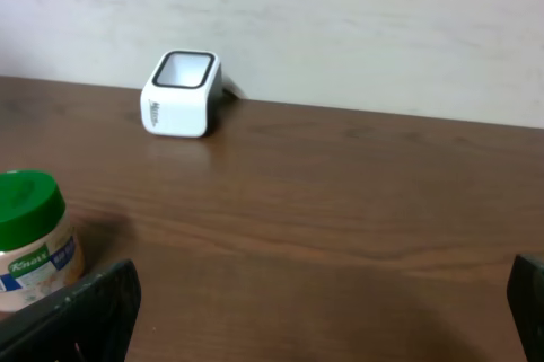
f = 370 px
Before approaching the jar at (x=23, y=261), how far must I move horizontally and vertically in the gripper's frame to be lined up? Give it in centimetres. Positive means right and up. [-19.2, -8.7]
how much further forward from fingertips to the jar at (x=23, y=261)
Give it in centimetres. 11.2
